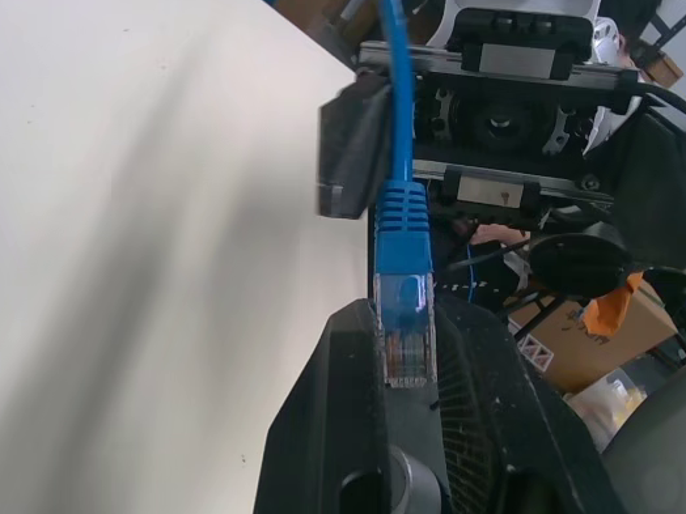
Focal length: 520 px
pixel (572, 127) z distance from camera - 5.9 in
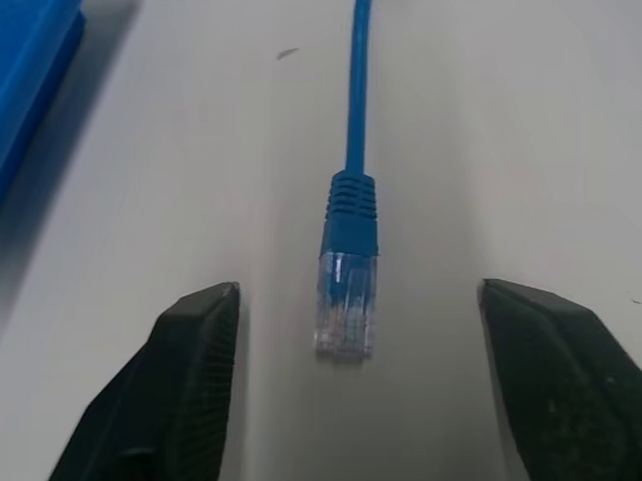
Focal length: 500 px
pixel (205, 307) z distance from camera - 3.4 in
